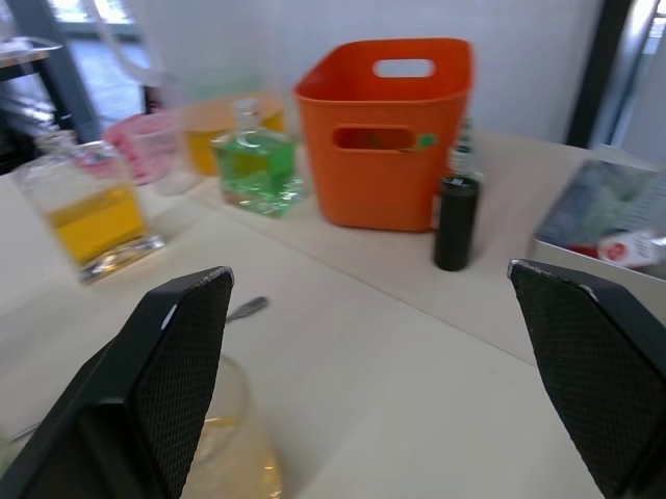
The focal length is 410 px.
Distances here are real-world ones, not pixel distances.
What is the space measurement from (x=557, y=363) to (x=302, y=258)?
1.167 feet

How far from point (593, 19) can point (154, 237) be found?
2.332 feet

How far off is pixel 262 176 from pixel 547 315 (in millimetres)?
417

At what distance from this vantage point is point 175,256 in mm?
451

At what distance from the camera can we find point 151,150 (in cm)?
63.6

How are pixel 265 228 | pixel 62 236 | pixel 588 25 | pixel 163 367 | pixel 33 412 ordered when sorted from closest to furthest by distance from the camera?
pixel 163 367, pixel 33 412, pixel 62 236, pixel 265 228, pixel 588 25

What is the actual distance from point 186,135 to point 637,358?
22.65 inches

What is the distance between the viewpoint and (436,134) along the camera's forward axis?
375mm

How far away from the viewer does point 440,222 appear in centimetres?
37.0

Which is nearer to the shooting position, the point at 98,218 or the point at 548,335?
the point at 548,335

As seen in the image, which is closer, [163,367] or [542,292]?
[163,367]

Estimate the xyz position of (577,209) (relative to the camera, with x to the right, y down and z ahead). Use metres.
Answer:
(0.241, -0.037, 0.397)

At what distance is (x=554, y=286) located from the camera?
8.3 cm

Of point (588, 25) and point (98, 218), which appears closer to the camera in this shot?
point (98, 218)

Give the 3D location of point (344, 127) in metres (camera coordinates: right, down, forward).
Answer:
(0.012, -0.112, 0.384)

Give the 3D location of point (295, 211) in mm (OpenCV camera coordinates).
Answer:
(-46, -43, 506)

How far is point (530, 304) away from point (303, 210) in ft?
1.396

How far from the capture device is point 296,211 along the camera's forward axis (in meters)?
0.506

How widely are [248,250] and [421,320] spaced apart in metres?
0.207

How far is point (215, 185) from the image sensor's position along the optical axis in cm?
57.0

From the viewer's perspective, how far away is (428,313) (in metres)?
0.352

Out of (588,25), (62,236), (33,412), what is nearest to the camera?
(33,412)

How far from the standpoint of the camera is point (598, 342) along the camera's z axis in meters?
0.068
